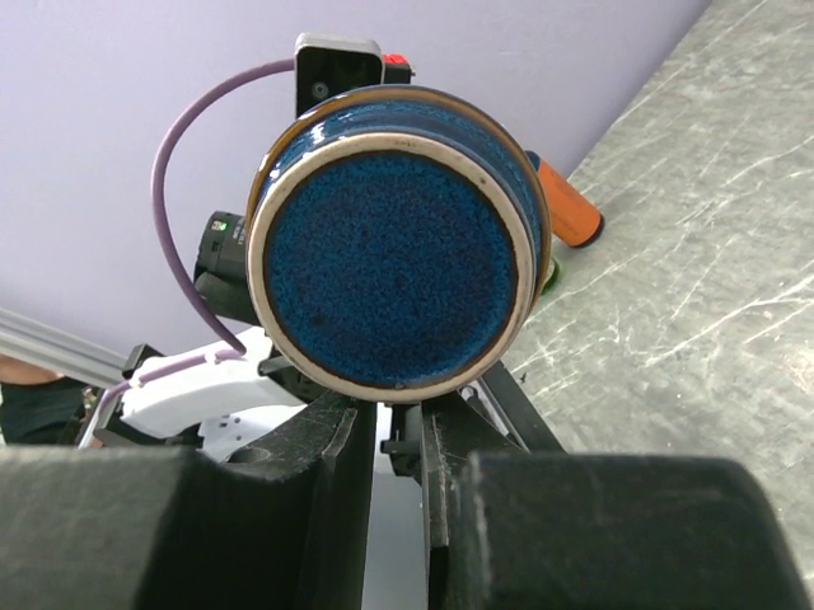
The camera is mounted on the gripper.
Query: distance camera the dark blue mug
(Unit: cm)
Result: 8.6 cm
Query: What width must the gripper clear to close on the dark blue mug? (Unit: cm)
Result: 5.8 cm
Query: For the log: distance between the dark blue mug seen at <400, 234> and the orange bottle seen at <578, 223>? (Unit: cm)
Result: 54.9 cm
